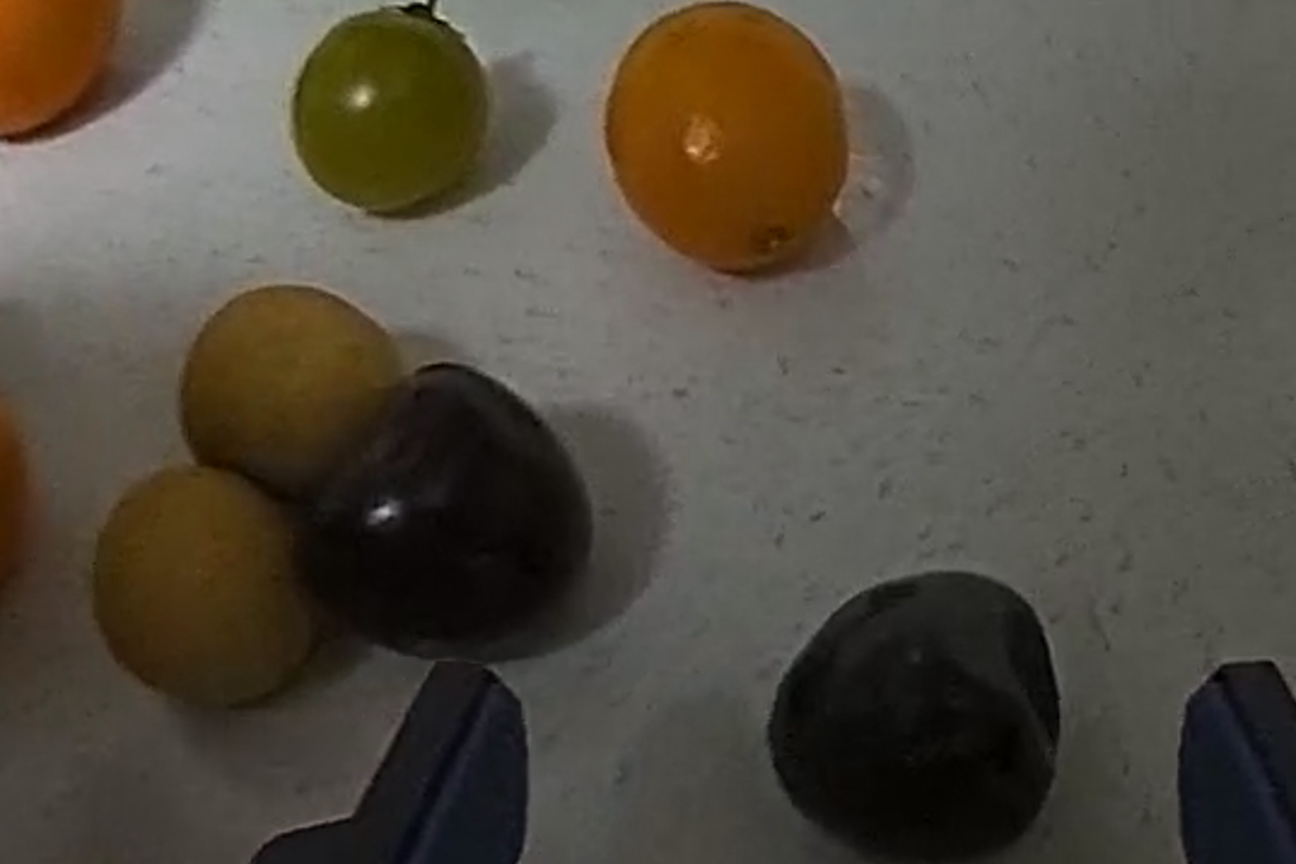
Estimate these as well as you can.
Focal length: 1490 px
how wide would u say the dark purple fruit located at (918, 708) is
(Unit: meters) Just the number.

0.025

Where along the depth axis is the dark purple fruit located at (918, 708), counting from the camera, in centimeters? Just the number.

12.4

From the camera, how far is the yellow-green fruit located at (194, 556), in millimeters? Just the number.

141

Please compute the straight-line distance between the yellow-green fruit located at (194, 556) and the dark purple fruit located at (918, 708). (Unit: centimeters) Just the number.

7.6

